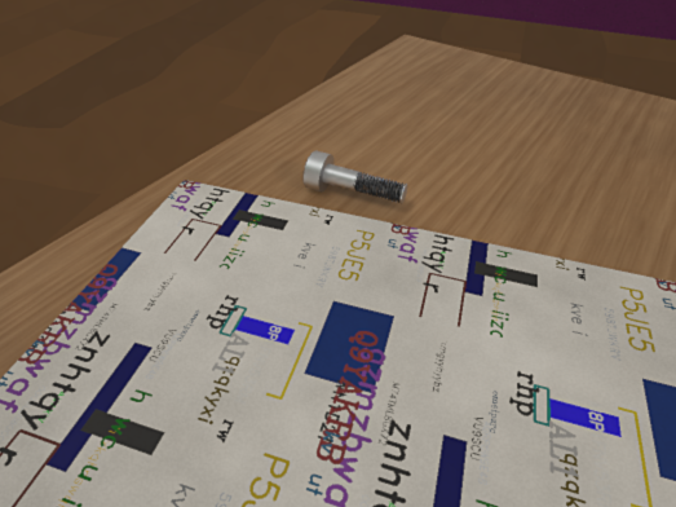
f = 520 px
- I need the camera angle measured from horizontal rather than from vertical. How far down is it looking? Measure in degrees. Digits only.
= 43
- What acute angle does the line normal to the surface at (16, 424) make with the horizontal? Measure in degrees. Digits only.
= 90
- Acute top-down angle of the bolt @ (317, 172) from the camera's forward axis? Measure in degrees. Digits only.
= 69
